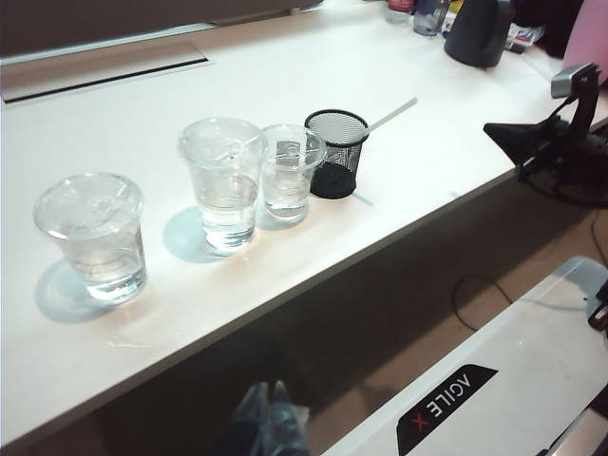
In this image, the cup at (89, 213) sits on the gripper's left.
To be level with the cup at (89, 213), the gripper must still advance 0.301 metres.
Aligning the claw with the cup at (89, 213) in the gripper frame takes 0.205 metres left and 0.107 metres down.
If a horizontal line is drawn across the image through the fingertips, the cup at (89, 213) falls above it.
